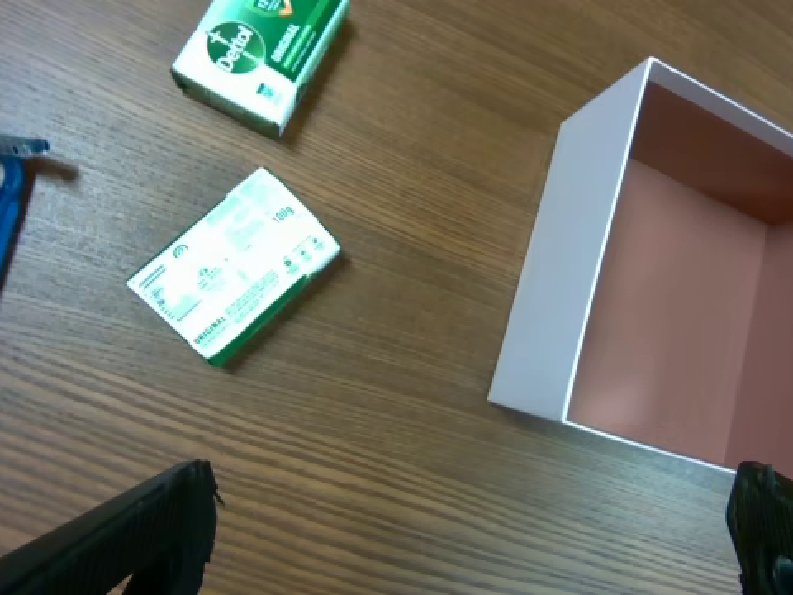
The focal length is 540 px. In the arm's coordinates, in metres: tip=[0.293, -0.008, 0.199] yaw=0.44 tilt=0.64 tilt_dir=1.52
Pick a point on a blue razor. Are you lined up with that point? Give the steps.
Blue razor: at (9, 147)
Going straight down, the gripper lands at: (345, 395)
Gap right in the picture ≈ -0.152 m
Gap up in the picture ≈ 0.112 m
Picture right, in the arm's axes = (cos(yaw), sin(yaw)) = (cos(0.44), sin(0.44)) = (0.905, 0.426)
Picture up, in the arm's axes = (-sin(yaw), cos(yaw)) = (-0.426, 0.905)
Move = gap right × picture right + gap up × picture up = -0.152 × (0.905, 0.426) + 0.112 × (-0.426, 0.905) = (-0.185, 0.037) m
Goal = tip + move = (0.293, -0.008) + (-0.185, 0.037) = (0.108, 0.029) m
Distance to move = √((-0.185)² + 0.037²) = 0.189 m
Lined up (within 0.02 m)? 0.189 ≥ 0.02, so no
